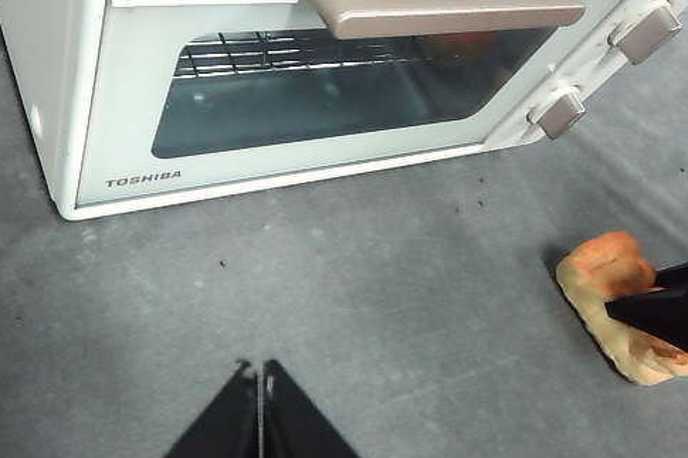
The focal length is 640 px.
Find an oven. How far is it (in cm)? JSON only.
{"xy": [82, 43], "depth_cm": 23.7}
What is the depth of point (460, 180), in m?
0.490
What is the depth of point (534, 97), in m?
0.428
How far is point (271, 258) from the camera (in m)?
0.399
